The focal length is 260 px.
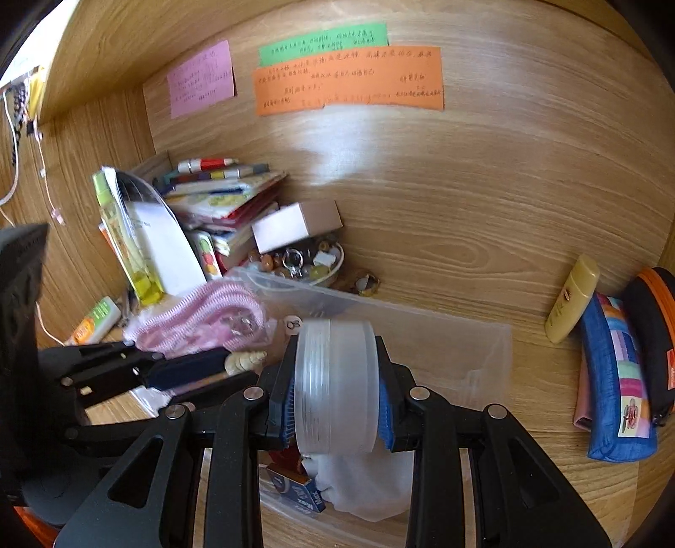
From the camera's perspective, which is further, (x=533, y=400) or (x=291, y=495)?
(x=533, y=400)

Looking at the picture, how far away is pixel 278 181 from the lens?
28.1cm

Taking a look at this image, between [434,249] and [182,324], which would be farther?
[434,249]

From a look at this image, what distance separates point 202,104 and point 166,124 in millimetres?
106

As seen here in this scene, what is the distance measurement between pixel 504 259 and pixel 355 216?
175 millimetres

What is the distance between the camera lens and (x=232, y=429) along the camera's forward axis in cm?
6.0

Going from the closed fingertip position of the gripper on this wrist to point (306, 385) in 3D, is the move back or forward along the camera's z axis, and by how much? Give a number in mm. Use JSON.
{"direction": "back", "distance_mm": 43}

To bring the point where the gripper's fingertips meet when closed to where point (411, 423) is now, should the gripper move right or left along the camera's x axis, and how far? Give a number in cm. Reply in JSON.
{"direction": "right", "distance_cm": 2.3}

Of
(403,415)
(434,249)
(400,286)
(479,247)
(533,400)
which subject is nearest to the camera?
(403,415)

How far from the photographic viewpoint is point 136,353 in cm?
12.0

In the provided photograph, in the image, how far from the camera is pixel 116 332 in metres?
0.281

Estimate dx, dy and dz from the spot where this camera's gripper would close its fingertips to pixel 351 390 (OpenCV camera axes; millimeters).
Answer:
(5, 3, -43)

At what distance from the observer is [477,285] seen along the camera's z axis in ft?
0.883

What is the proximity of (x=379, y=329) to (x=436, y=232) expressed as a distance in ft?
0.417

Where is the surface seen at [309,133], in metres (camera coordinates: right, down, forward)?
(-0.026, -0.159, 0.249)

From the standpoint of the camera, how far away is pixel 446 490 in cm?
4.0

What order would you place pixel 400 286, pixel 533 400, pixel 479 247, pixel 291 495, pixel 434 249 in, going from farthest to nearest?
pixel 400 286 → pixel 434 249 → pixel 479 247 → pixel 533 400 → pixel 291 495

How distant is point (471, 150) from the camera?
193 millimetres

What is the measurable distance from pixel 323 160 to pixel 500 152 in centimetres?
18.4

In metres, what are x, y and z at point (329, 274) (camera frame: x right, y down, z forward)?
(-0.004, -0.005, 0.262)

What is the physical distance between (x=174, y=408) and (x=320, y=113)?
273 millimetres

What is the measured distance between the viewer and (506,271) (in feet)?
0.796

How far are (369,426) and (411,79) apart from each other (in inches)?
10.12

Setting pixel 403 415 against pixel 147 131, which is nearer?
pixel 403 415

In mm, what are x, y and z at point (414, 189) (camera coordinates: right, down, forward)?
(81, -91, 242)

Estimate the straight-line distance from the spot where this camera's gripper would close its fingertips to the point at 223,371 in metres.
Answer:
0.072

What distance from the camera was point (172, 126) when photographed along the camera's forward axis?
30.5 centimetres
